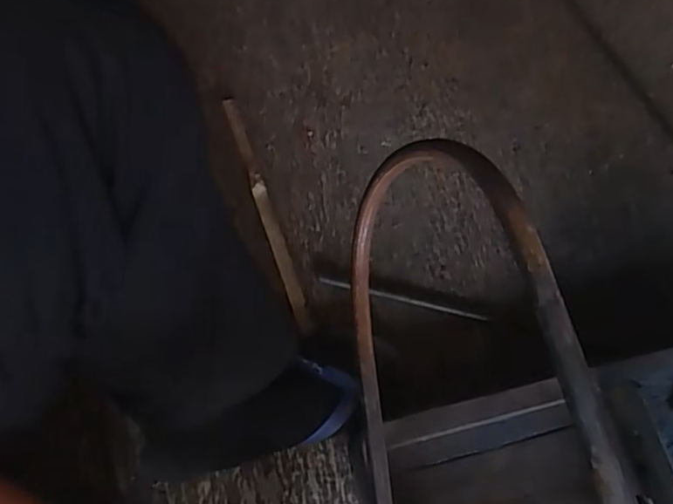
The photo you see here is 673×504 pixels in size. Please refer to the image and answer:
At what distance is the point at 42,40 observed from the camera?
23.6cm

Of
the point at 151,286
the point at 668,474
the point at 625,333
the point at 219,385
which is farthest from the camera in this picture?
the point at 625,333

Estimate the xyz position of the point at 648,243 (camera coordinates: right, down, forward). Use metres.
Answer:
(0.387, -0.010, 0.743)

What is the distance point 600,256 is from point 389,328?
292 millimetres

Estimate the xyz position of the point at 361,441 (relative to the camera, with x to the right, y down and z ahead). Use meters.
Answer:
(0.024, 0.179, 0.569)

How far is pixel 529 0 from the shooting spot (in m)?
0.868

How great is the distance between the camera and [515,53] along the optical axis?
0.821 metres

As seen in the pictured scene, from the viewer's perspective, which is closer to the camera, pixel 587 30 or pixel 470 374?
pixel 470 374

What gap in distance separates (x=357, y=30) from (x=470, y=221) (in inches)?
12.70

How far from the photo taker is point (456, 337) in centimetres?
65.4

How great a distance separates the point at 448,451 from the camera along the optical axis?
56.2 centimetres

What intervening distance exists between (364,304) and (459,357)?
0.949ft

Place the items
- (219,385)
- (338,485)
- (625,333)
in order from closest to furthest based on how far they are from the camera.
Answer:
(219,385) → (338,485) → (625,333)

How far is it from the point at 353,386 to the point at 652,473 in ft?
0.908

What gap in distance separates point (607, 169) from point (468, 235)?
0.212m

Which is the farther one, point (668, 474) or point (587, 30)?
point (587, 30)

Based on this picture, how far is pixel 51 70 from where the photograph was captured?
237 millimetres

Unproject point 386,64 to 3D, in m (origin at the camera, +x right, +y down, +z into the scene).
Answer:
(0.068, -0.256, 0.821)

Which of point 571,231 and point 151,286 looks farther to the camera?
point 571,231

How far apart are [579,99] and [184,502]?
67.7 cm

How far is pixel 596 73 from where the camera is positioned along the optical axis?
0.806 m

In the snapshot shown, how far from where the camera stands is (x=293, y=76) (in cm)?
81.4

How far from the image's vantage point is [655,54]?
0.830 metres
